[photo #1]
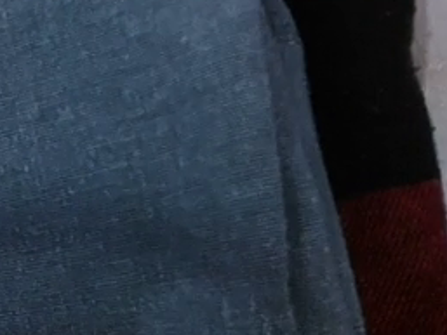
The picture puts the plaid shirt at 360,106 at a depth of 10.6 cm.
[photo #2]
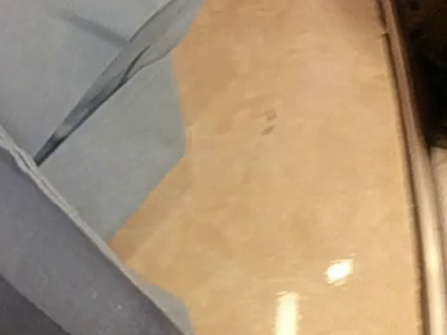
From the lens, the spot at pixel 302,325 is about 24.7 cm away.
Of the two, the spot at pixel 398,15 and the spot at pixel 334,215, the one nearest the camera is the spot at pixel 334,215.
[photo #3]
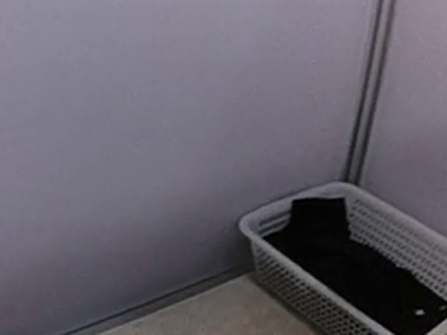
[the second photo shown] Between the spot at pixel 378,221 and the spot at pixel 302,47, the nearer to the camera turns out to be the spot at pixel 378,221.
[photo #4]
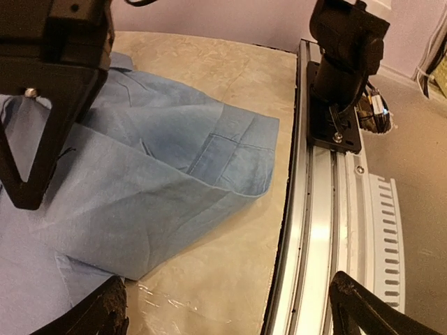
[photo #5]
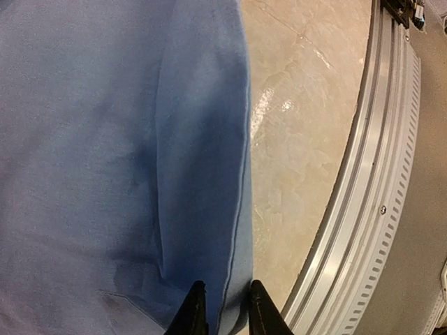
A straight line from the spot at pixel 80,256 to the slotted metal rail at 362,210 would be 25.1 cm long.
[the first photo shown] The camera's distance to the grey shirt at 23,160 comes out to 9.6 cm.
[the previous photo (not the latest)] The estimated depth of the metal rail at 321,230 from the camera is 20.9 cm.
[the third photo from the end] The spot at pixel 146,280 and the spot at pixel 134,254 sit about 6.0 cm from each other.
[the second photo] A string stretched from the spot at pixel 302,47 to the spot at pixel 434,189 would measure 13.9 cm.
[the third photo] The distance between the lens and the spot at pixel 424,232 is 92.5 cm.
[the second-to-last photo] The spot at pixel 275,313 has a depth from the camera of 16.4 cm.
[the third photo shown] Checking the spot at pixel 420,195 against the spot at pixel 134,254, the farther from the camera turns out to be the spot at pixel 420,195.
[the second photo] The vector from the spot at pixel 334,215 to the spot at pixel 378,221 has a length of 2.9 cm.
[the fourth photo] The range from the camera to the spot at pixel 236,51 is 40.1 cm.
